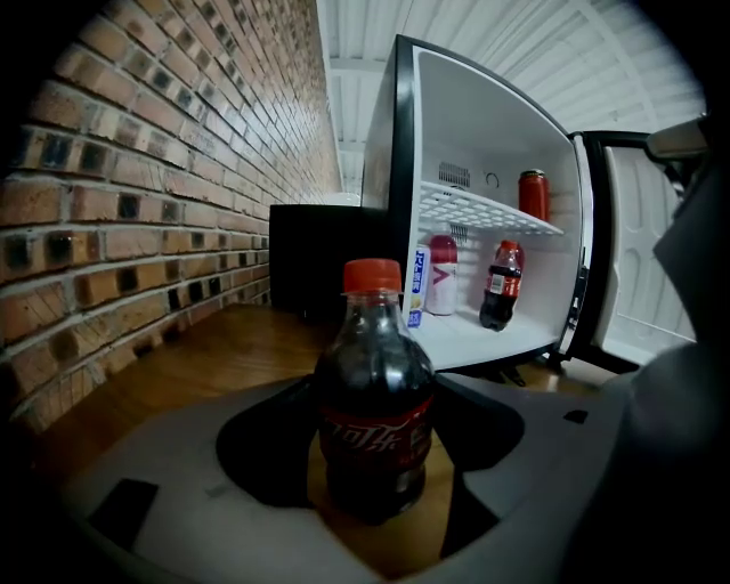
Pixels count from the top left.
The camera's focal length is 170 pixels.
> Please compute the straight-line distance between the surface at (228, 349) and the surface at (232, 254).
333 mm
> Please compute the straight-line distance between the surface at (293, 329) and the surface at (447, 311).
326 mm
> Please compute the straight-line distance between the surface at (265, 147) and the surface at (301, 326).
687 mm
